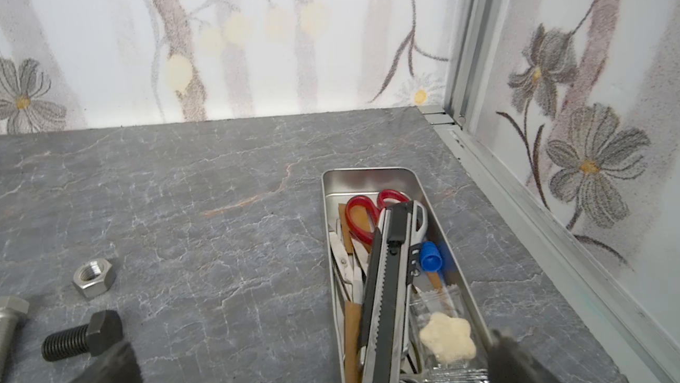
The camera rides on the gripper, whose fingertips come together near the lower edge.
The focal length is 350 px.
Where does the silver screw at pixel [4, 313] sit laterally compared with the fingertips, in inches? About 7.7 inches left, I think.
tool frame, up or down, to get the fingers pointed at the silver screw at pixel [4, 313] Move down.
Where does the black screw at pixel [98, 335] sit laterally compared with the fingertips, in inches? About 4.9 inches left, I think.
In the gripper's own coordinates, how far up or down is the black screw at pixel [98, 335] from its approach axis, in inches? You'd move 3.7 inches down.
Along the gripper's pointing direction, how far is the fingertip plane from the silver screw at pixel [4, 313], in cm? 10.2 centimetres along the approach axis.
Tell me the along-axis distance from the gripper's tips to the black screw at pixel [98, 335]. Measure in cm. I'd say 8.4 centimetres.
